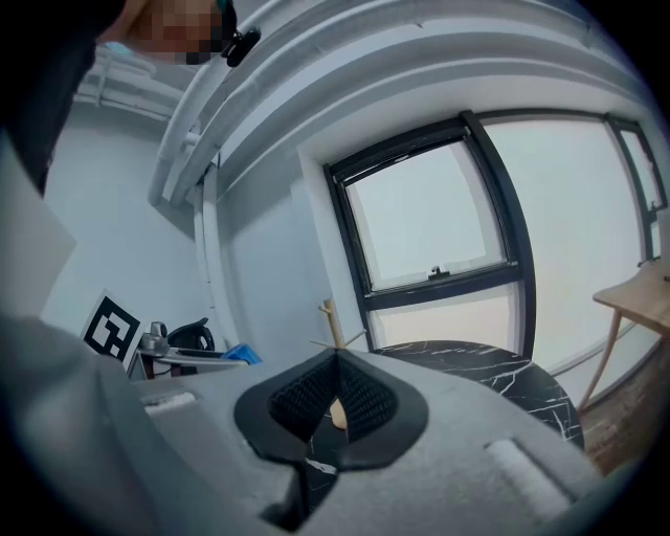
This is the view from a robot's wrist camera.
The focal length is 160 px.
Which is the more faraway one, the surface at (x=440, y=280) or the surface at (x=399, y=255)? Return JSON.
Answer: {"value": "surface at (x=399, y=255)"}
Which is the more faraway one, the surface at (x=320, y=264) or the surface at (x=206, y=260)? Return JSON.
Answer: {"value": "surface at (x=206, y=260)"}
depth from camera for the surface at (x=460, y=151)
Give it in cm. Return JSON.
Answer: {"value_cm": 64.0}
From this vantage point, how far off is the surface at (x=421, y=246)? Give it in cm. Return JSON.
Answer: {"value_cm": 82.5}
